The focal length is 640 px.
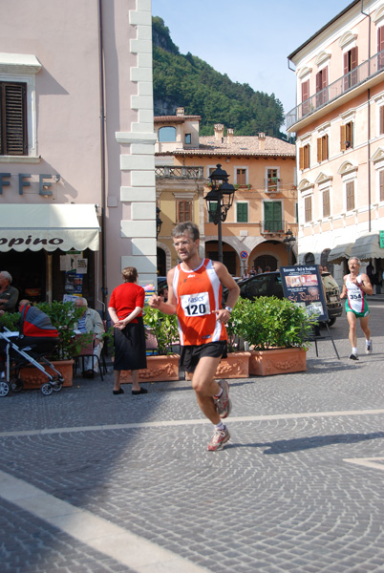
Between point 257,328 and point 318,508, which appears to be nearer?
point 318,508

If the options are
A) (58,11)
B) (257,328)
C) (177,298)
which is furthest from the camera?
(58,11)

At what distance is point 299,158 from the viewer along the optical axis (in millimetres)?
43219

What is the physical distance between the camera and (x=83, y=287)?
1341 centimetres

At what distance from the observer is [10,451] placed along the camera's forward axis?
5.59 metres

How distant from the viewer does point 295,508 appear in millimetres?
3914

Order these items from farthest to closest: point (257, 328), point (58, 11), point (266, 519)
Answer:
point (58, 11) > point (257, 328) > point (266, 519)

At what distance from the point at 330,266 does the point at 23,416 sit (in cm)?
3354

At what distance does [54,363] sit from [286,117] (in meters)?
37.7

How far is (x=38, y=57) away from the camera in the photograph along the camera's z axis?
1320cm

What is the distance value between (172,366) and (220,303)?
441 cm

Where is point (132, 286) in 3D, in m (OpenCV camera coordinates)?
(-0.83, -0.01, 8.86)

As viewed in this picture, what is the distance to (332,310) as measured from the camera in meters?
17.7

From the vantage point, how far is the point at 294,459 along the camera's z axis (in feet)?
16.7

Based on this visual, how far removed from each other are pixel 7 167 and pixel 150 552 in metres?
11.1

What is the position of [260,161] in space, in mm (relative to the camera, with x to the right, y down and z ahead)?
(6062, -11063, 56875)

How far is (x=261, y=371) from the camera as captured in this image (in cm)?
1001

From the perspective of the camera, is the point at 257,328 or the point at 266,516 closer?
the point at 266,516

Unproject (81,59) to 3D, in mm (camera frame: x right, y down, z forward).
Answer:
(-2301, -4732, 13367)

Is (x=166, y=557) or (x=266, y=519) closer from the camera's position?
(x=166, y=557)

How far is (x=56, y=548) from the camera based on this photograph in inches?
132

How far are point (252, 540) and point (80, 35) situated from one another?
12250mm

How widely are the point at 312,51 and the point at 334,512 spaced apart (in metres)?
40.9
